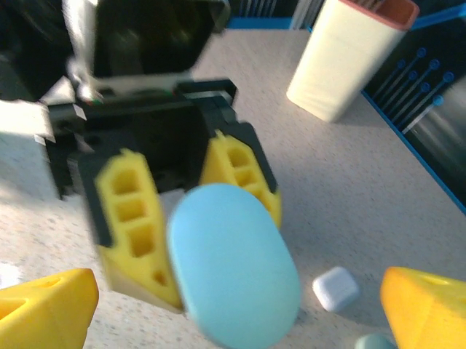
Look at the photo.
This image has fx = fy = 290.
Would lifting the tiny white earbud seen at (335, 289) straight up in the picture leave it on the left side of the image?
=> no
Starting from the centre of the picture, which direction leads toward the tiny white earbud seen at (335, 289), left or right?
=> right
